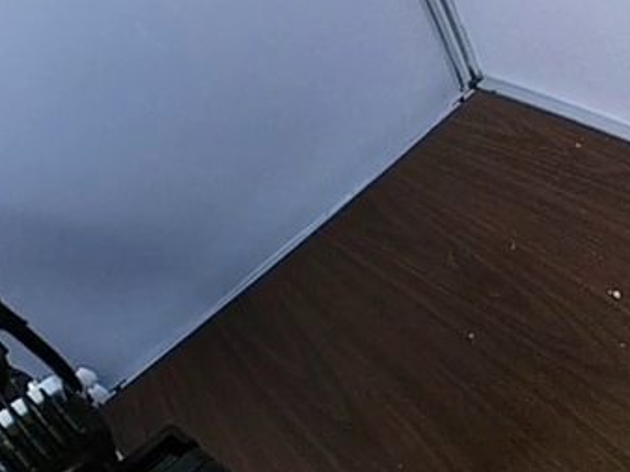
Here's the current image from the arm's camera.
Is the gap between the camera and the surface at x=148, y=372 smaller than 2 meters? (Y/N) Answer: Y
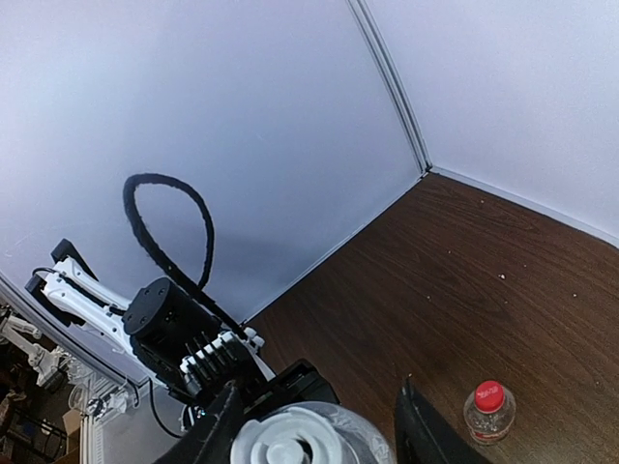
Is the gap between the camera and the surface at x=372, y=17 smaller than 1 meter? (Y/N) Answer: Y
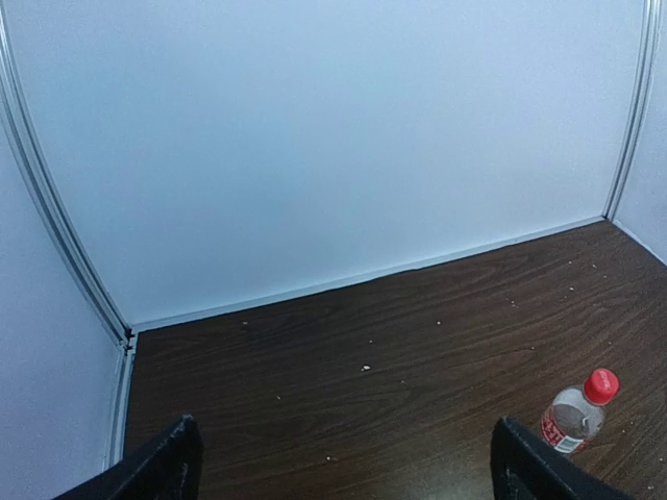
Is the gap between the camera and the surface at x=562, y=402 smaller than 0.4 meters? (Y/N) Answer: Y
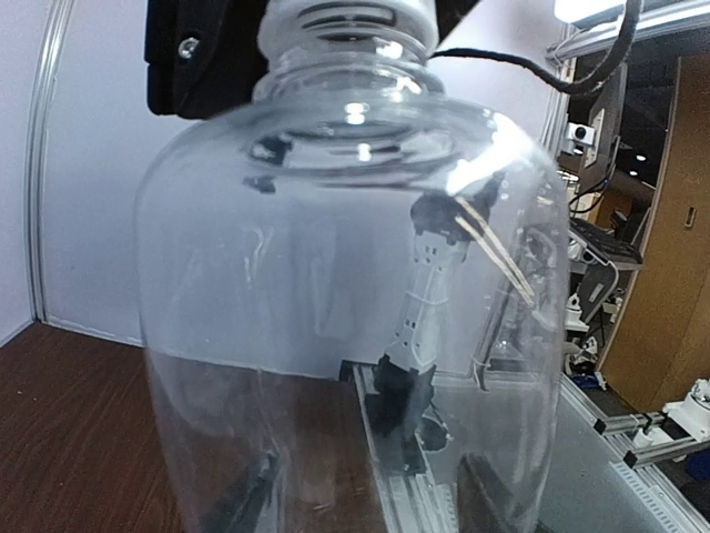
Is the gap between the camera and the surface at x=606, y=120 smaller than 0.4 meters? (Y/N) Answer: N
